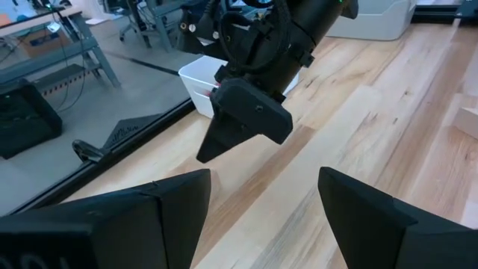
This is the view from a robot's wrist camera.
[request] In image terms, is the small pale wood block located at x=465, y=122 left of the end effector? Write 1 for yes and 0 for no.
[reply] 0
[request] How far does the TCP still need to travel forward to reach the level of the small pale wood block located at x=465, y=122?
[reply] Estimated 7.6 in.
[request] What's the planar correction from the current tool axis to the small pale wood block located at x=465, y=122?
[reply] Move 10.7 in right and 1.2 in down.
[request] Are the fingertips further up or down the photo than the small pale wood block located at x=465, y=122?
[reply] The fingertips are further down in the photo.
